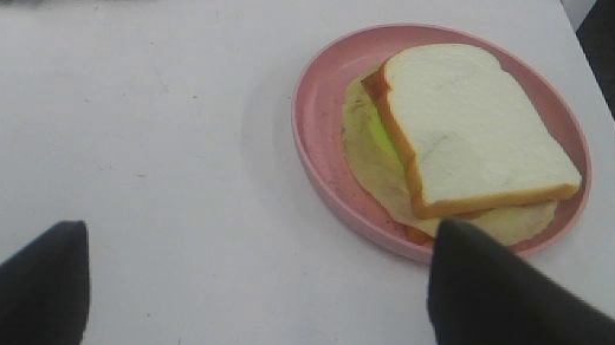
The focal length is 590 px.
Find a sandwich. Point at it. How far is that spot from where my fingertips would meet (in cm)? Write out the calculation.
Where the fingertips would meet: at (263, 262), depth: about 12.0 cm
Sandwich: at (445, 137), depth: about 38.7 cm
Ahead = object depth - fingertip depth = 38.7 - 12.0 = 26.7 cm
Right of the fingertips: about 11.9 cm
Down from the fingertips: about -1.3 cm
Distance = sqrt(ahead^2 + right^2 + down^2) = sqrt(26.7^2 + 11.9^2 + (-1.3)^2) = 29.3 cm
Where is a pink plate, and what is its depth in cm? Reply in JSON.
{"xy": [361, 50], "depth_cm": 47.9}
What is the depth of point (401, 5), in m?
0.551
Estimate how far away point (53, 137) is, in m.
0.429
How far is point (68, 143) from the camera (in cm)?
42.6
